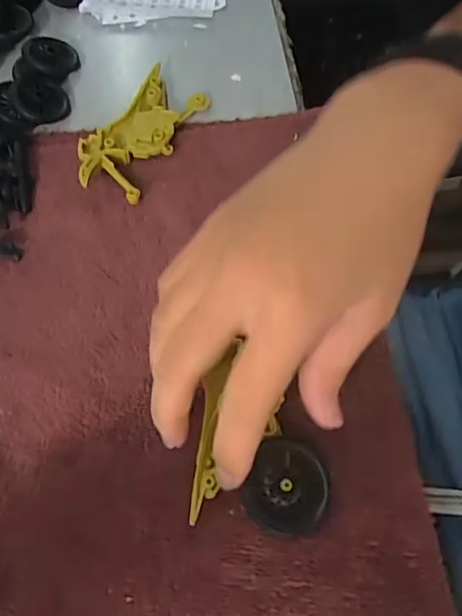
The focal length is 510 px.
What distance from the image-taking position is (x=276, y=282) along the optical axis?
172 mm

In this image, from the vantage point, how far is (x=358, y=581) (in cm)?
22.7

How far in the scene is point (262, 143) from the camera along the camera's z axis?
303mm

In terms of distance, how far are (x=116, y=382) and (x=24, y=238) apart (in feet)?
0.35

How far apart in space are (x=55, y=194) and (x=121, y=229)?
0.05 m

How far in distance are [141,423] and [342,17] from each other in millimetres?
588

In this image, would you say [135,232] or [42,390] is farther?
[135,232]

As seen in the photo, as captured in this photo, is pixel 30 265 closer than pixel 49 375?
No

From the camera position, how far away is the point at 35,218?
293mm

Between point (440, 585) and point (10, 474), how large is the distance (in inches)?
7.34

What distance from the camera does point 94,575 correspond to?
0.23m

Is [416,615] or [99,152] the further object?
[99,152]

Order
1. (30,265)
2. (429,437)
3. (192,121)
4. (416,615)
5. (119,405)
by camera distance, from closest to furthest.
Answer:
(416,615) → (119,405) → (30,265) → (192,121) → (429,437)

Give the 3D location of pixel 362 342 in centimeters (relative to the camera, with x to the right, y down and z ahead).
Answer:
(4.9, 1.2, 20.3)

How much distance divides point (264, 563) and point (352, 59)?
56.8 centimetres

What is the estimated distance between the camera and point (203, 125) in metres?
0.31

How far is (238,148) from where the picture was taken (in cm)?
30.4

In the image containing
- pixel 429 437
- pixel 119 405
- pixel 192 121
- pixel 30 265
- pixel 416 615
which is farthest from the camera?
pixel 429 437

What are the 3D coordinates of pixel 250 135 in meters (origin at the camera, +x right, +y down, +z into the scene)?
(0.011, -0.107, 0.306)

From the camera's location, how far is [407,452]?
0.24m

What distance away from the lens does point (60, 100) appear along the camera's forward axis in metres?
0.32

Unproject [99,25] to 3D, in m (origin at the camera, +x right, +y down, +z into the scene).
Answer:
(-0.099, -0.213, 0.356)

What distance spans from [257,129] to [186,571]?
9.32 inches
